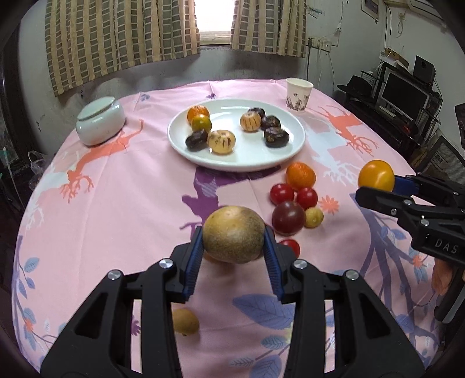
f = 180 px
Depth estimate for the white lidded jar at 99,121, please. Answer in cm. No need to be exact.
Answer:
Around 30 centimeters
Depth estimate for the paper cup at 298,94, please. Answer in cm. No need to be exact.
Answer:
Around 38 centimeters
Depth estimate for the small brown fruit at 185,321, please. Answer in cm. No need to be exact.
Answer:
Around 12 centimeters
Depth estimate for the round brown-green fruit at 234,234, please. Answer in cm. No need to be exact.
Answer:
Around 10 centimeters
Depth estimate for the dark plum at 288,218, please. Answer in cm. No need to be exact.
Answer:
Around 18 centimeters
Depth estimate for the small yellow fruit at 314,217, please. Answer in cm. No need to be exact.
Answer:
Around 20 centimeters
